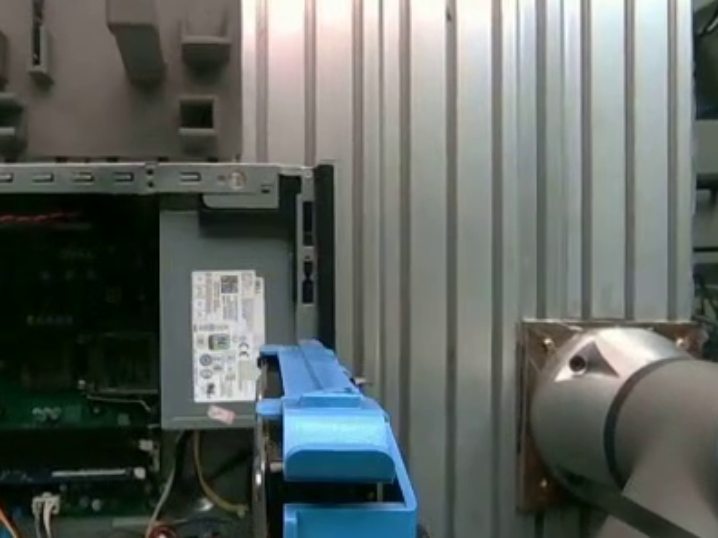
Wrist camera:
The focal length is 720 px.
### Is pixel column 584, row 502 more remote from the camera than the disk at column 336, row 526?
Yes

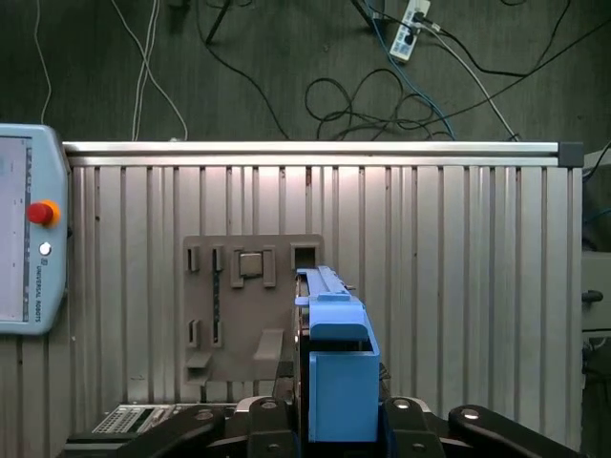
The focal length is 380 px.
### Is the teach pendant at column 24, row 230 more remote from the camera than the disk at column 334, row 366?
Yes

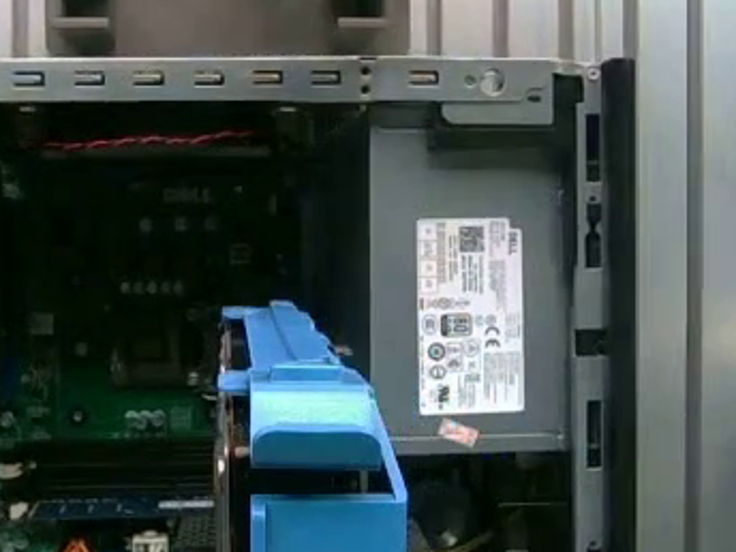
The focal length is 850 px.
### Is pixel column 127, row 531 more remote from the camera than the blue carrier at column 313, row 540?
Yes

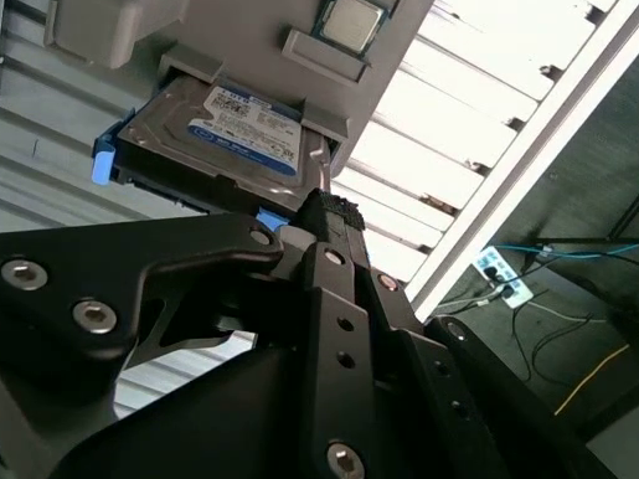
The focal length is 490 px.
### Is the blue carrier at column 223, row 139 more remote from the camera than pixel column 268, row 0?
No

